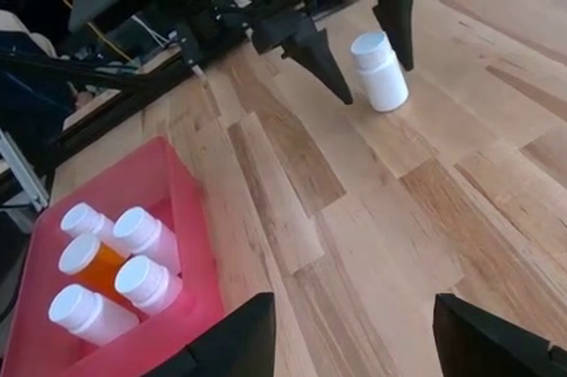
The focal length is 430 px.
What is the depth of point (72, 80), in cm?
66.2
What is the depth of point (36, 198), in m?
0.685
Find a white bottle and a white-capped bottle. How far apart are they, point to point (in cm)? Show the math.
White bottle: at (93, 318), depth ≈ 36.8 cm
White-capped bottle: at (84, 221), depth ≈ 42.7 cm
Difference in the image plane ≈ 9.5 cm
Depth difference = 42.7 − 36.8 = 5.9 cm
Total distance = √(difference in the image plane² + depth difference²) = √(9.5² + 5.9²) = 11.2 cm
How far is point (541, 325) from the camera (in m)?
0.260
